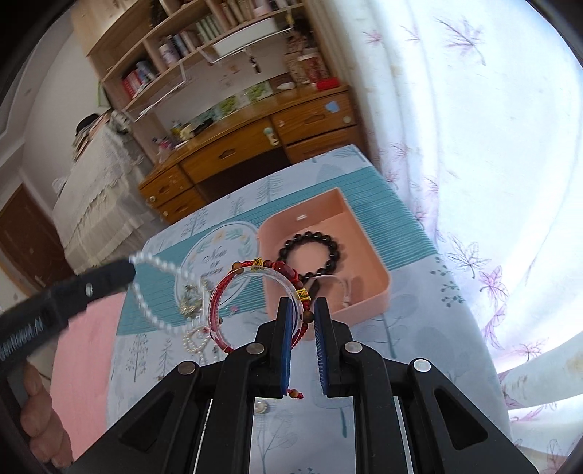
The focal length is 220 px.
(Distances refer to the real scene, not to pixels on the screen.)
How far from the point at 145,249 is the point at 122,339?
29.9 cm

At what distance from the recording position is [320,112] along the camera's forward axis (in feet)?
2.58

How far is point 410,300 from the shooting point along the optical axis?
22.3 cm

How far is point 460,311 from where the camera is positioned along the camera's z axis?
0.19m

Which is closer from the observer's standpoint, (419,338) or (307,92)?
(419,338)

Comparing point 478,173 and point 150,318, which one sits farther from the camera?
point 150,318

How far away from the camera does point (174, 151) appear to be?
44.37 inches

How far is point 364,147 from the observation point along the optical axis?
35.78 inches

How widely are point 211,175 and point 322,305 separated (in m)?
1.07

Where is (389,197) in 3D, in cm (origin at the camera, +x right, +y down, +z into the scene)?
(14.2, -8.7, 33.3)

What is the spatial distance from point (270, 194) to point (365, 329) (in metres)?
0.34

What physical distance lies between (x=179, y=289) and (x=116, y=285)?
337 millimetres

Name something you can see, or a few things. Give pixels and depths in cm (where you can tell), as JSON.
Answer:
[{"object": "clear bangle", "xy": [255, 292]}, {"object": "pearl strand", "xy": [195, 337]}, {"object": "small round stud", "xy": [261, 405], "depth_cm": 20.5}, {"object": "peach open box", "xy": [365, 242]}, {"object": "white pearl bracelet", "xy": [153, 292]}, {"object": "black bead bracelet", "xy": [312, 255]}]

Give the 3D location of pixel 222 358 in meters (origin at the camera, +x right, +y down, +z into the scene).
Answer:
(-0.105, 0.144, 0.261)

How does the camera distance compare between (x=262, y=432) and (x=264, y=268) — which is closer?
(x=264, y=268)

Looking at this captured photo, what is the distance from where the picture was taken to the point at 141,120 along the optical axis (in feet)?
3.23

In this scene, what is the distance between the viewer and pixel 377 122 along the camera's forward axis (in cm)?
55.5

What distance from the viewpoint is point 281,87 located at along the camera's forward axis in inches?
42.02
